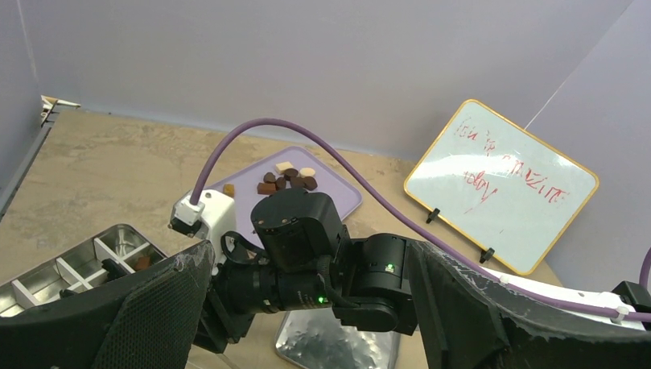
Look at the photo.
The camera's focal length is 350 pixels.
[INFO] pixel <323, 97> observed depth: 812 millimetres.
[INFO] dist pixel <323, 97> to pixel <396, 260>: 581 millimetres.
[INFO] depth of pixel <537, 180>: 767 millimetres.
